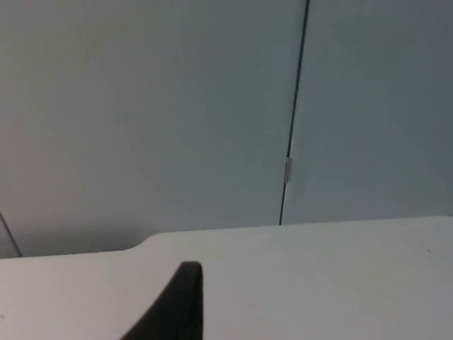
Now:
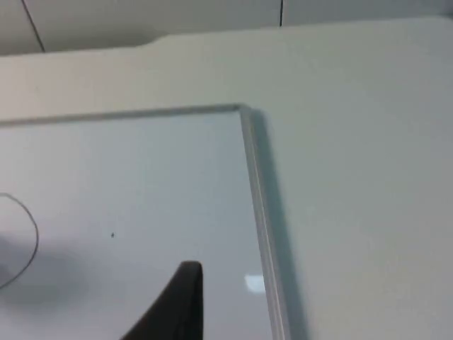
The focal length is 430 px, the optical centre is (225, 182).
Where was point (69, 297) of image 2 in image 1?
out of view
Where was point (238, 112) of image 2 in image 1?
out of view
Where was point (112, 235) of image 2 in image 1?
out of view
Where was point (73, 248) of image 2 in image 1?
out of view
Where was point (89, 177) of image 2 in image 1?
out of view
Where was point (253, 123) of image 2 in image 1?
out of view
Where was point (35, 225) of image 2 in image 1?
out of view
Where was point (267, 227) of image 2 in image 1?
out of view
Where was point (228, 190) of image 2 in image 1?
out of view
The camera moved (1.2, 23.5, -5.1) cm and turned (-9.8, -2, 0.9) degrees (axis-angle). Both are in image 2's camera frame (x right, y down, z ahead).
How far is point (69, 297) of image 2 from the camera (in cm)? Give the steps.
Same point in image 1: out of view, so can't triangulate
Estimated depth: about 39.6 cm
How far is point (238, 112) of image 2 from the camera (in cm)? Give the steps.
Same point in image 1: out of view, so can't triangulate
Estimated depth: about 55.7 cm
